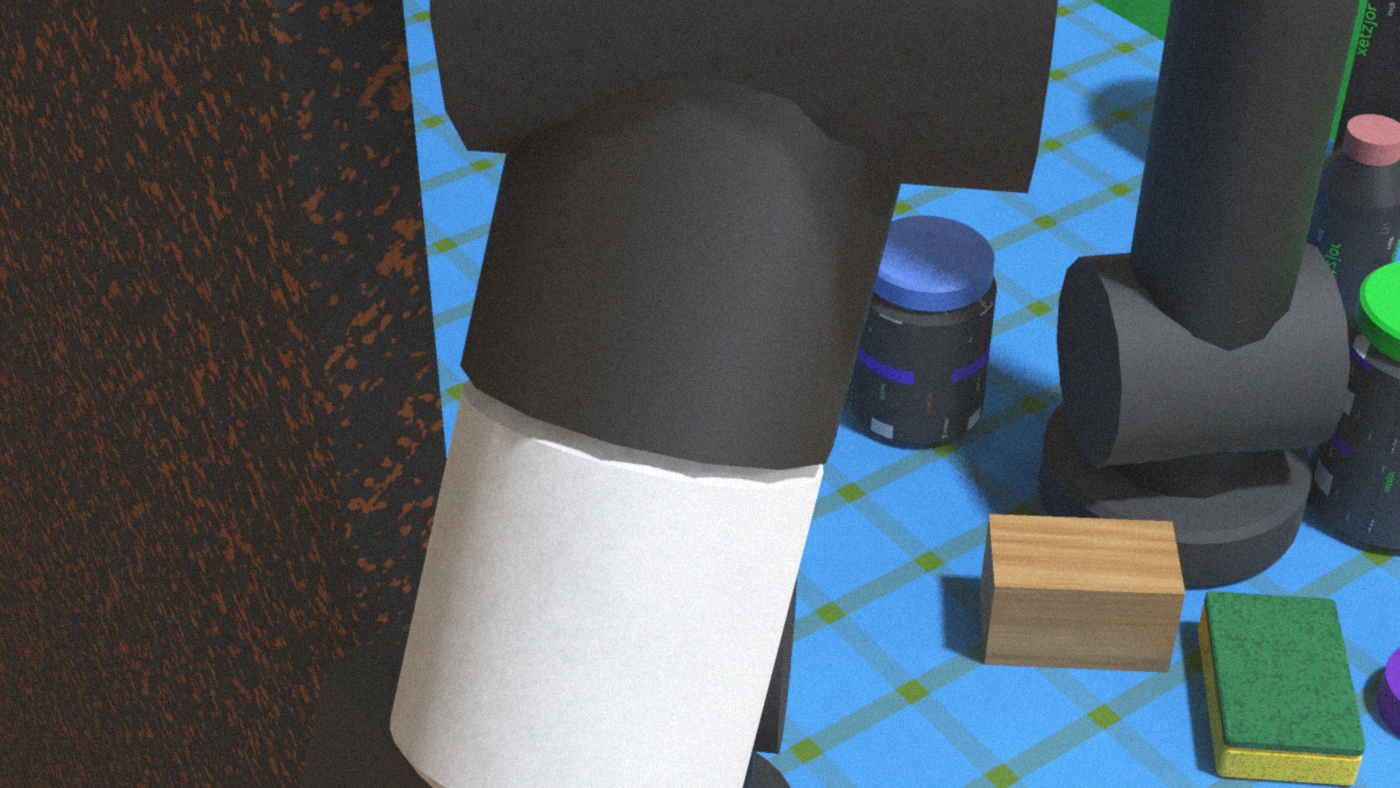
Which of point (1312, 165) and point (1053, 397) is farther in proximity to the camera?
point (1053, 397)

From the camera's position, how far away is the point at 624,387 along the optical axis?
265 millimetres

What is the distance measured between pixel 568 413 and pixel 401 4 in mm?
71

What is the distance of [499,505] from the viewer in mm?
276

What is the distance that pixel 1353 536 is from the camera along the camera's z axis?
99.6 cm

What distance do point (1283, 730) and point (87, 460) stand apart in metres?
0.555

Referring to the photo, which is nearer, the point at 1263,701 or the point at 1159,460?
the point at 1263,701

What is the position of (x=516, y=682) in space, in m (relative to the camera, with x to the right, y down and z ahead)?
(-0.024, 0.038, 0.276)

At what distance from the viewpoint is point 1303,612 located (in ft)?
3.054

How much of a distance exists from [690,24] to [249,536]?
0.189 meters

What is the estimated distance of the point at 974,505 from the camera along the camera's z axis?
1.023 metres

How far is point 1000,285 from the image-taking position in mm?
1163

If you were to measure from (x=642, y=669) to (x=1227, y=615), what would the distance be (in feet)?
2.299

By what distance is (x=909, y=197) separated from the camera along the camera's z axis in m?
1.231

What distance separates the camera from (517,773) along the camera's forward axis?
0.278 m

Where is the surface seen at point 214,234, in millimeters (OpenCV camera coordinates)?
(-81, -27, 349)

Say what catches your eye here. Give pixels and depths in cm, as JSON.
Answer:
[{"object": "block", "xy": [1080, 593], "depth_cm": 90.9}, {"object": "sponge", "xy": [1279, 689], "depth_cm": 89.5}]

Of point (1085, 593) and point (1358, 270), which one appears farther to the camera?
point (1358, 270)
